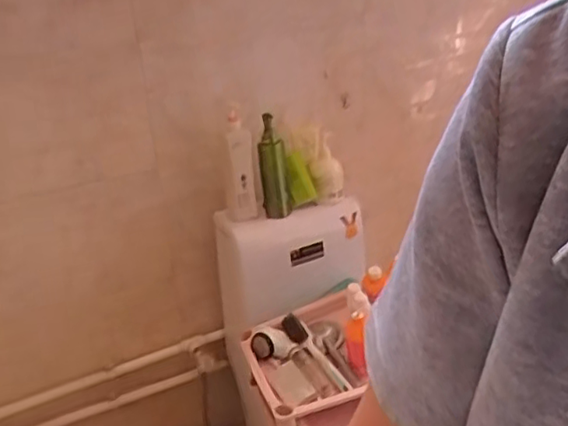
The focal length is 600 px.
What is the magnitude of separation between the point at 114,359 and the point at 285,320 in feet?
1.736

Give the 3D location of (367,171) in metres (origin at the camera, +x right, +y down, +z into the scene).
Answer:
(0.241, -0.120, 1.726)

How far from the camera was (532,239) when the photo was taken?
0.241 meters

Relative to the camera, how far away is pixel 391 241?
193.1 centimetres

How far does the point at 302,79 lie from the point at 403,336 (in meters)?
1.184

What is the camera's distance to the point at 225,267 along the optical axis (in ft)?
4.572

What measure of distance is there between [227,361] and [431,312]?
1.370 metres

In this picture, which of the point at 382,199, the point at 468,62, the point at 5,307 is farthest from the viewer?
the point at 468,62

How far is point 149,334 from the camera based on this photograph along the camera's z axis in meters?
1.551

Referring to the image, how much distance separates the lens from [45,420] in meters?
1.466

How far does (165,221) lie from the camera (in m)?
1.437

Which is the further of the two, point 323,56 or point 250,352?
point 323,56

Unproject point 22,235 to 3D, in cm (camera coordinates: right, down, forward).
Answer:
(-58.1, 4.9, 133.1)

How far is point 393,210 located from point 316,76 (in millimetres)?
597

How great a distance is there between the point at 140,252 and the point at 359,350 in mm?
639

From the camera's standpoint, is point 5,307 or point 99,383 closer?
point 5,307

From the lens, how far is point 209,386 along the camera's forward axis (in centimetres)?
161.9

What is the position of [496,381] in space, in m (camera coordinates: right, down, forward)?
(0.091, 0.072, 0.257)

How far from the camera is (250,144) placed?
1.368 meters

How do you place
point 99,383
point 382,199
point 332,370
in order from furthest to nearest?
point 382,199, point 99,383, point 332,370

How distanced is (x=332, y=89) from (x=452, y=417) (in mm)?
1292

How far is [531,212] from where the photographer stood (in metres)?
0.249

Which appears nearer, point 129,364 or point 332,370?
point 332,370
